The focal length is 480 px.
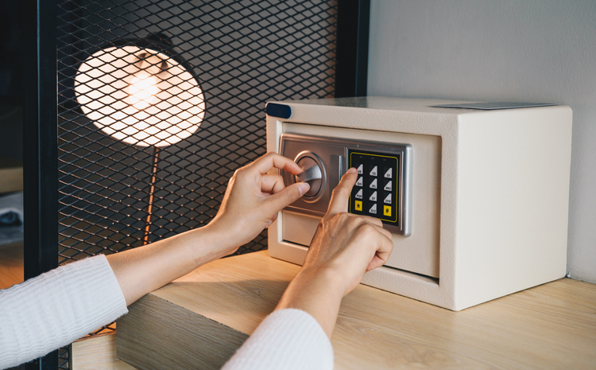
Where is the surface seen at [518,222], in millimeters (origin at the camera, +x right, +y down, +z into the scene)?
(299, 51, 653)

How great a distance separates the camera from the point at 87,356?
2.37ft

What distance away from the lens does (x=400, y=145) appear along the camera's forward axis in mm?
638

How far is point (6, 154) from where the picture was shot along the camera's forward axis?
2002mm

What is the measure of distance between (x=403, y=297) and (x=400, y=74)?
1.56ft

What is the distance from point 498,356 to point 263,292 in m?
0.32

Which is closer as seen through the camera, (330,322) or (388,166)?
(330,322)

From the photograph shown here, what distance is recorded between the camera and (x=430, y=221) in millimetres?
630

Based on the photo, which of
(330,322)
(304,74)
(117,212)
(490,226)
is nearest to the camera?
(330,322)

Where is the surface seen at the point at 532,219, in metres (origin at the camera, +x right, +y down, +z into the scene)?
(0.33, 0.05, 0.67)

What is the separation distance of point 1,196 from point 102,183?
51 cm

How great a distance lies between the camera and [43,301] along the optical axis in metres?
0.60

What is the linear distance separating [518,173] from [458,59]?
0.30 meters

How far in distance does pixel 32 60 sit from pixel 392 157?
1.66 ft

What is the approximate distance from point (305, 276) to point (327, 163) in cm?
23

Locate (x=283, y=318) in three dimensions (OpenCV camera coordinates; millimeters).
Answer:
(-15, 132, 477)

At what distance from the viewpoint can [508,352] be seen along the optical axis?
1.67ft

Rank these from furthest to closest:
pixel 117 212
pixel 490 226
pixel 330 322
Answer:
pixel 117 212 > pixel 490 226 > pixel 330 322

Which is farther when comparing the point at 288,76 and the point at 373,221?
the point at 288,76

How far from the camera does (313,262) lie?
1.88ft

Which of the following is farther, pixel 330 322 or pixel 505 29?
pixel 505 29

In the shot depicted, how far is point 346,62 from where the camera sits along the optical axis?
3.34 feet

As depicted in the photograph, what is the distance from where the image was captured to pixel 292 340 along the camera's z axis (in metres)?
0.46
